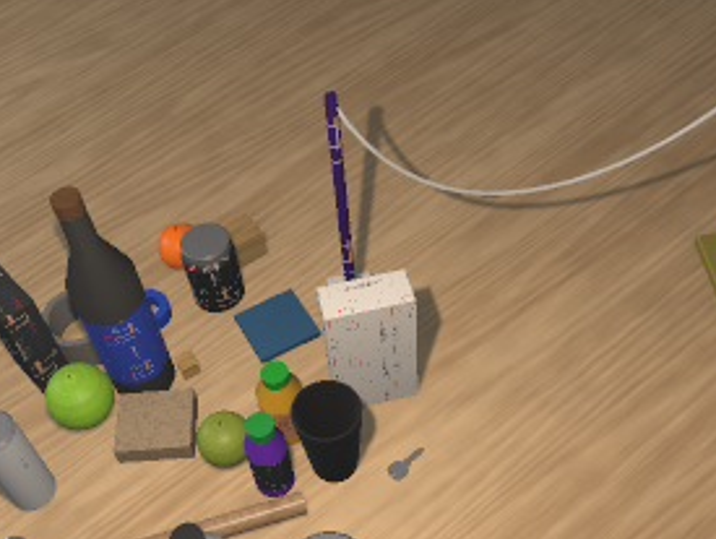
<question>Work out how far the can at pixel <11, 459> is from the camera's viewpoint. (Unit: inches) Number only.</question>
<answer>35.4</answer>
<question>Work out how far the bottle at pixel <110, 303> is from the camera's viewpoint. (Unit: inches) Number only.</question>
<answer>36.5</answer>
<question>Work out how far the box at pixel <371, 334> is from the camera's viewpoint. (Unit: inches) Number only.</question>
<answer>37.2</answer>
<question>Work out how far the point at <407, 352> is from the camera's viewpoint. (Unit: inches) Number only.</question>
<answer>38.7</answer>
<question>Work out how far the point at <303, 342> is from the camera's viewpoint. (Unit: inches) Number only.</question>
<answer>43.4</answer>
